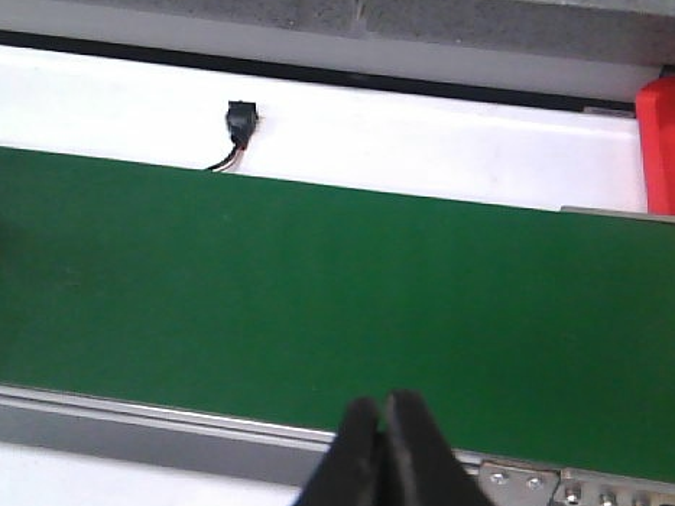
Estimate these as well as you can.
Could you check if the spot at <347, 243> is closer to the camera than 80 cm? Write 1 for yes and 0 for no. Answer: 1
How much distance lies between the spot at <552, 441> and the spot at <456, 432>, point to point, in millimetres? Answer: The straight-line distance between the spot at <552, 441> and the spot at <456, 432> is 42 mm.
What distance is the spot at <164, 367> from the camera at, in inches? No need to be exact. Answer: Seen from the camera, the spot at <164, 367> lies at a depth of 13 in.
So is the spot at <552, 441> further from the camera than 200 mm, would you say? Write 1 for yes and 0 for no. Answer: 1
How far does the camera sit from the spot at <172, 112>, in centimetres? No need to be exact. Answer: The depth of the spot at <172, 112> is 56 cm.
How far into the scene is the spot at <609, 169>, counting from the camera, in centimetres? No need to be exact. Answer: The z-distance from the camera to the spot at <609, 169> is 50 cm.
